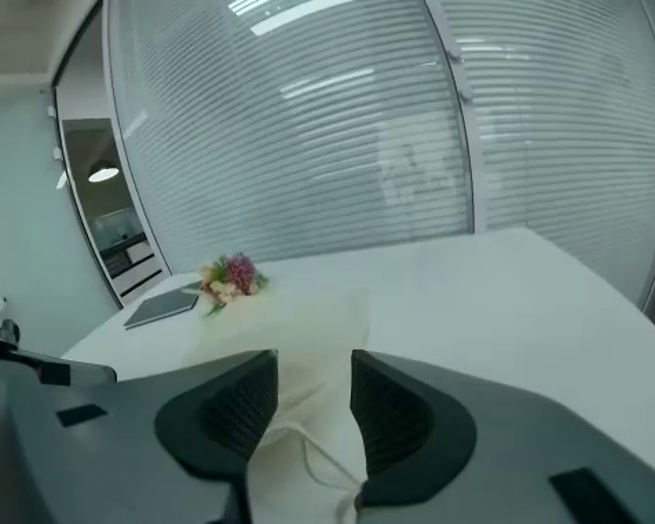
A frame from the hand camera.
Where along the depth axis is the surface at (241,234), counting from the camera (centimetres)? Answer: 60.1 cm
How far does the camera sit from the surface at (201,157) (centimetres)? Answer: 51.4 cm
What is the range offset of the surface at (383,315) behind the surface at (244,367) (centimetres)? Answer: 21.8 cm
Depth comparison between the surface at (284,110) and the surface at (150,216): which is farther? Answer: The surface at (150,216)
How much distance separates the camera from the surface at (409,238) (centimetres)? Answer: 51.2 cm
